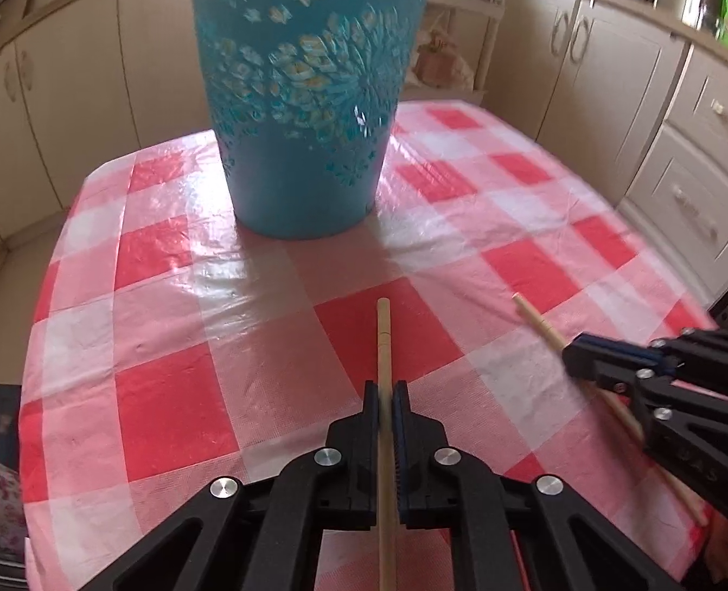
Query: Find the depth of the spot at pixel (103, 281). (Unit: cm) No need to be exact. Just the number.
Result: 16
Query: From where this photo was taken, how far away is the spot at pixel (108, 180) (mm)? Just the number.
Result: 235
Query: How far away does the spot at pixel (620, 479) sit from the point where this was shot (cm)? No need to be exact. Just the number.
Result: 11
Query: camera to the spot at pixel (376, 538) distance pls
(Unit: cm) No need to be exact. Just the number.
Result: 10
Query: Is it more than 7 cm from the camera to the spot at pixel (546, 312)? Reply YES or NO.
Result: YES
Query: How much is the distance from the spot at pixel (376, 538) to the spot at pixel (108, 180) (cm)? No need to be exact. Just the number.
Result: 34
